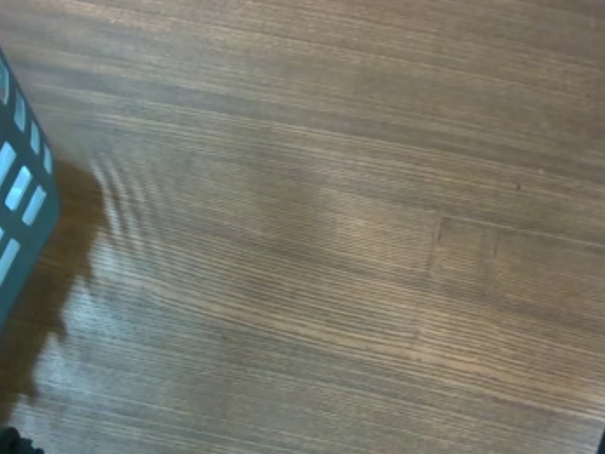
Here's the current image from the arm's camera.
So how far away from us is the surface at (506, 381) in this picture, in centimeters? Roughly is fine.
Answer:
The camera is 32 centimeters from the surface at (506, 381).
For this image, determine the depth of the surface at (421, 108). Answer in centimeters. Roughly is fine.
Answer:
39 centimeters from the camera.
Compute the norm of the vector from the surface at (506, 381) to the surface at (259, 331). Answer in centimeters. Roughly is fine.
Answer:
The distance is about 15 centimeters.
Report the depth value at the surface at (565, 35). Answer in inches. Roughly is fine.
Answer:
About 16 inches.
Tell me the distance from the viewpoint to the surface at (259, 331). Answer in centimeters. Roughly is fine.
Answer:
Looks like 33 centimeters.
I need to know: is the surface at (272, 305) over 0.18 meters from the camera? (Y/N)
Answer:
Y
